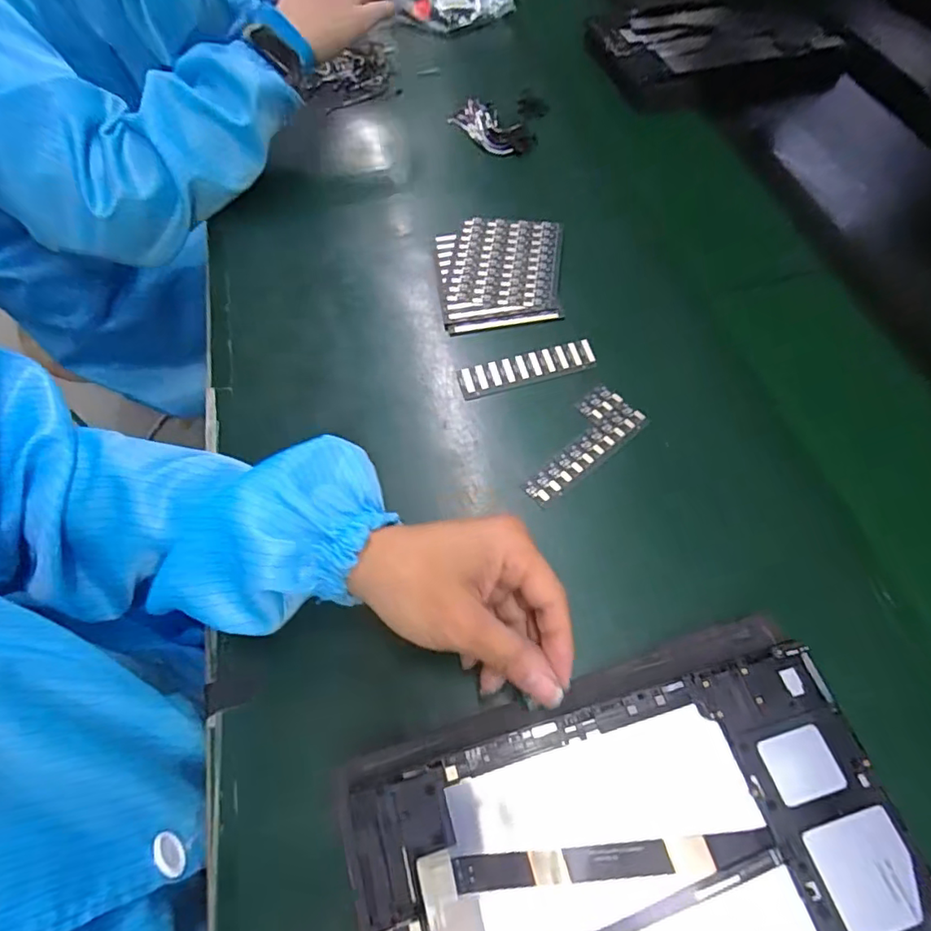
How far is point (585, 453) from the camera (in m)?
0.374
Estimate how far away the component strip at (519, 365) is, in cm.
41.0
